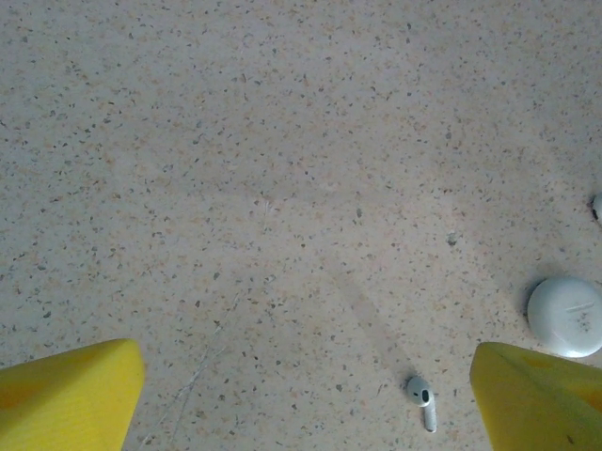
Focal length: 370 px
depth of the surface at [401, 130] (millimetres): 245
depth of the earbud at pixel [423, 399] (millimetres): 207
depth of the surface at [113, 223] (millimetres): 210
